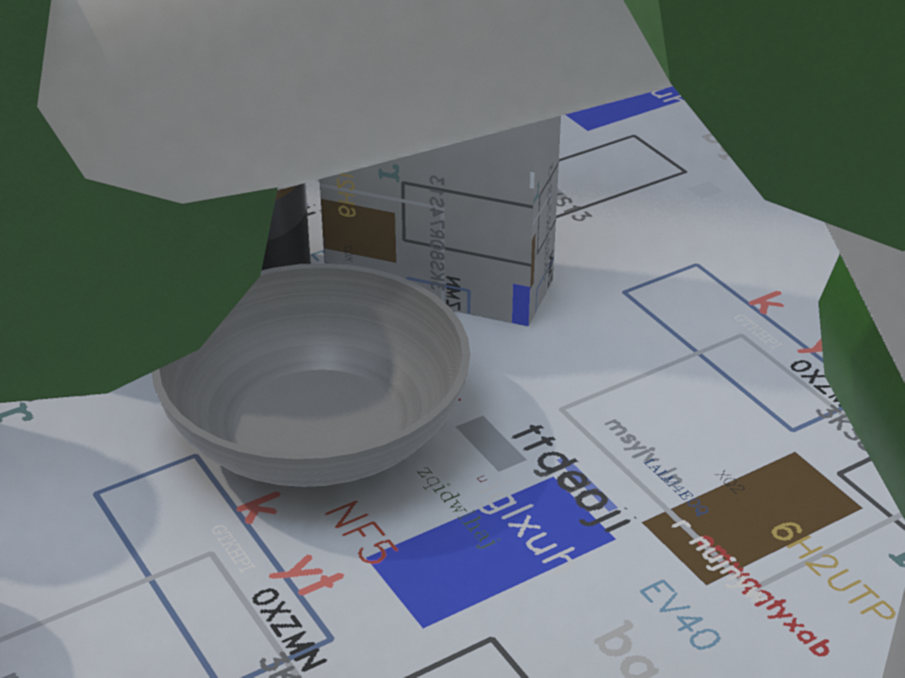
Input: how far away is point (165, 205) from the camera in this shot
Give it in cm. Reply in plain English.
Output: It's about 28.5 cm away.
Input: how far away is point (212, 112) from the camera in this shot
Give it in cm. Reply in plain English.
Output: It's about 25.3 cm away.
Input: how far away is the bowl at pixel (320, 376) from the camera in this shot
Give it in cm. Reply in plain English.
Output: It's about 61.7 cm away.
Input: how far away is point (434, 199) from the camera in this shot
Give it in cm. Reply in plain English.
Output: It's about 62.7 cm away.
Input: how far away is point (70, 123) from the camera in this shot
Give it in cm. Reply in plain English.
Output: It's about 26.9 cm away.
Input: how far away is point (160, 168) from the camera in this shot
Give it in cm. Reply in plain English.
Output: It's about 27.1 cm away.
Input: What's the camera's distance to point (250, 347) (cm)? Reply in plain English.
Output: It's roughly 61.7 cm from the lens.
